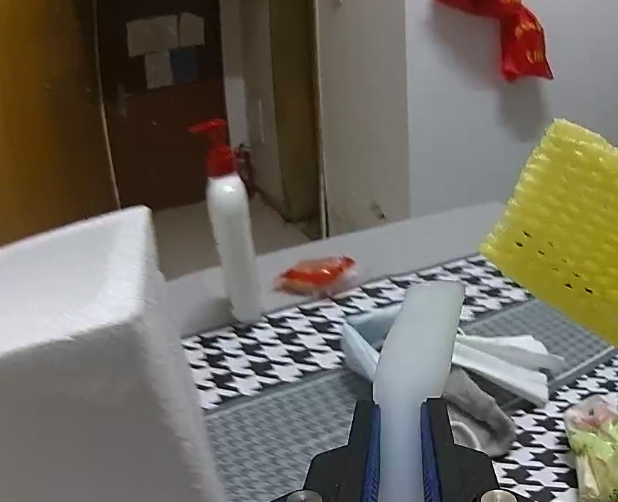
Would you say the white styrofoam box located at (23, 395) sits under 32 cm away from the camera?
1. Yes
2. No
1
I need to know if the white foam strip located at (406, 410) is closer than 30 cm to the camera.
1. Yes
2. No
1
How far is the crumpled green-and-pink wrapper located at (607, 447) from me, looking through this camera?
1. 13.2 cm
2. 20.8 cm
2
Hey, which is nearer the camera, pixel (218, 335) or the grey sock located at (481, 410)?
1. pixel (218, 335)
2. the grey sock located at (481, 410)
2
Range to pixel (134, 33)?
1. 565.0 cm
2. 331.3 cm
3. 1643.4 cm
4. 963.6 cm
2
